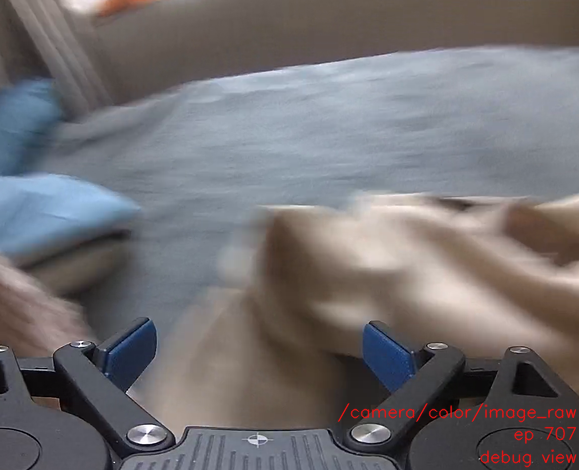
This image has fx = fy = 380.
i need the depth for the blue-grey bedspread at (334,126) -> 17.9 in
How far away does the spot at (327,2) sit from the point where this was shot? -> 42.4 in
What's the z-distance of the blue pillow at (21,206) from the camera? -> 11.5 in
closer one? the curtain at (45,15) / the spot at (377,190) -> the spot at (377,190)
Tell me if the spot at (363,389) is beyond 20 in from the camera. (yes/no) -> no
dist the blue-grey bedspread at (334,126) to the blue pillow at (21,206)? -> 14.4 in
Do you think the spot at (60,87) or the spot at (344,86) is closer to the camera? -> the spot at (344,86)
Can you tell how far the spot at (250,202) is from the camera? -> 15.1 in
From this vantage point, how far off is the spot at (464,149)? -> 15.0 in
